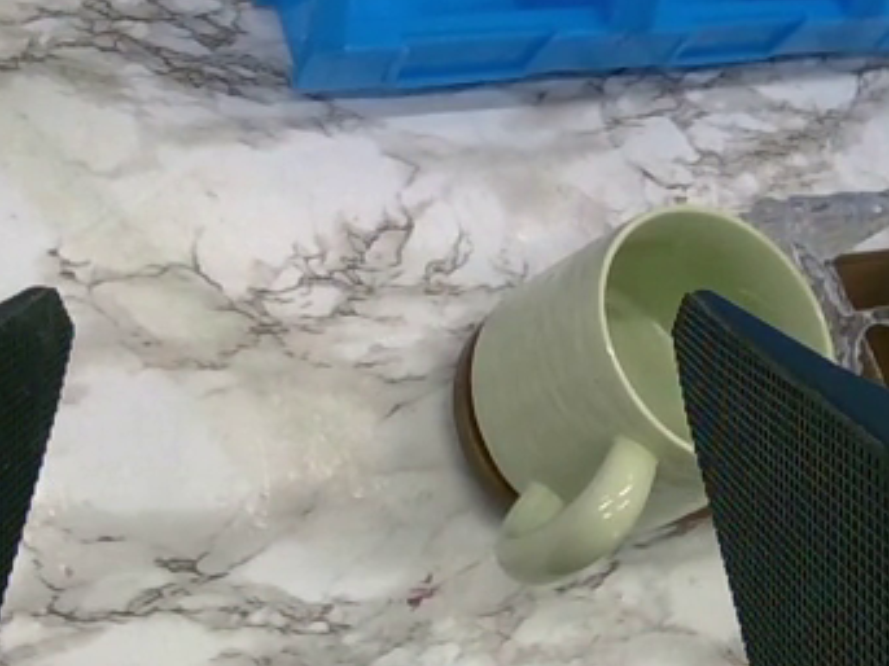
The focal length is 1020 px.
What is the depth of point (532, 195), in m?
0.47
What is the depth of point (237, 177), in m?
0.42
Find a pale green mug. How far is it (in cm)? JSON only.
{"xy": [576, 392], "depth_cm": 32.1}
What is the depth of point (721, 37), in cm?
50.0
